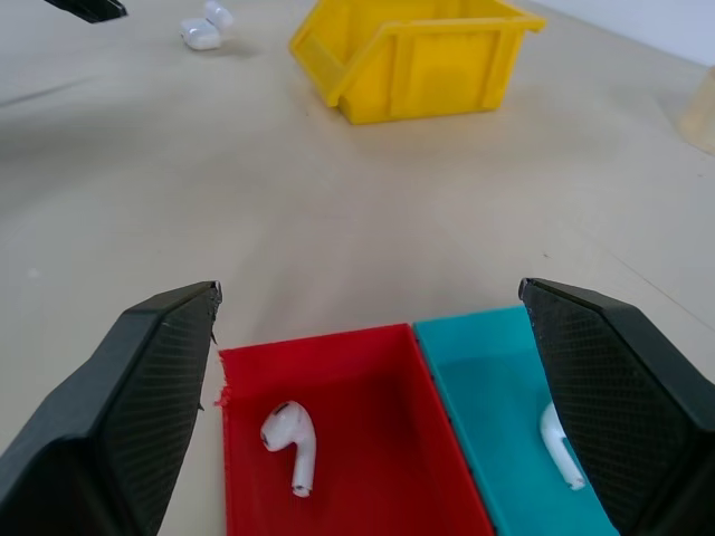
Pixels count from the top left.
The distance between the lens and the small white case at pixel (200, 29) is 472 mm.
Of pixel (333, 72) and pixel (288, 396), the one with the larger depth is pixel (333, 72).
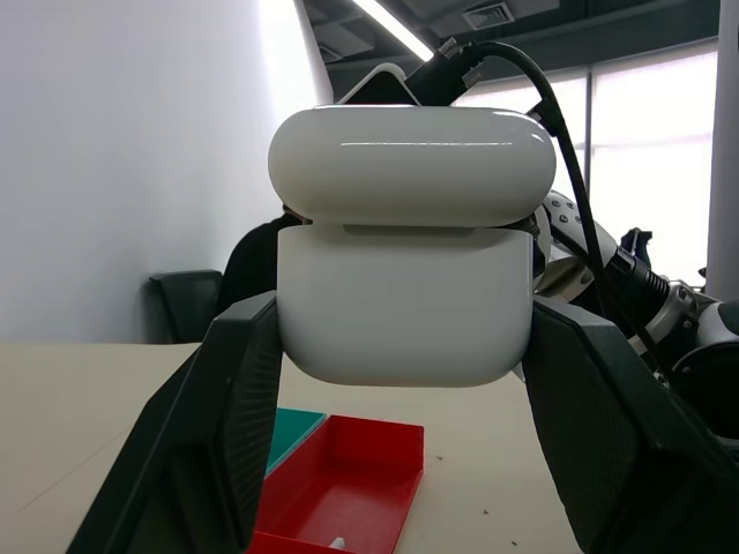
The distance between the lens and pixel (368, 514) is 306 mm.
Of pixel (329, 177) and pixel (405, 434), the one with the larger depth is pixel (405, 434).
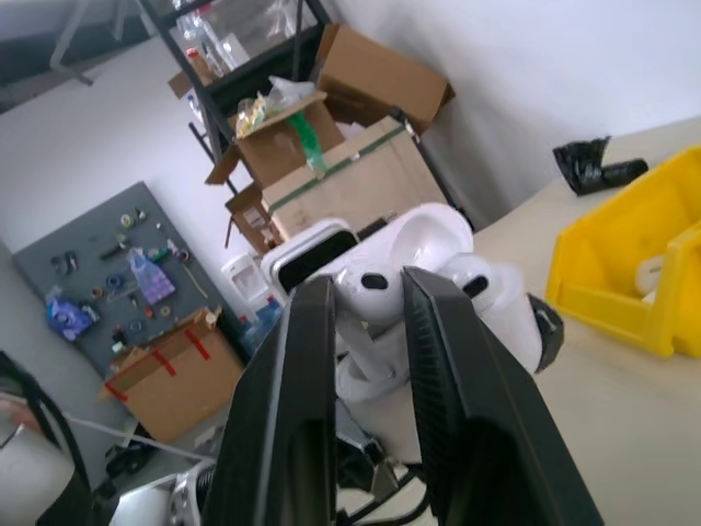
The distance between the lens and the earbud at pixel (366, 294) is 98 mm.
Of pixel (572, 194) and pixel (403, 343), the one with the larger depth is pixel (572, 194).
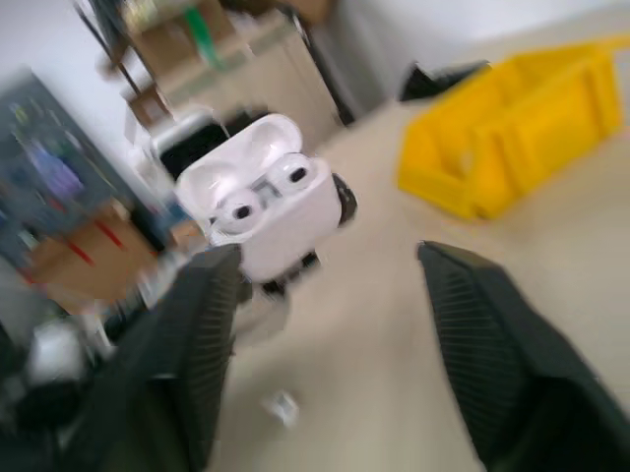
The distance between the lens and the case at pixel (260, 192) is 171 mm.
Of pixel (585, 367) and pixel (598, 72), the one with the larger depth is pixel (598, 72).
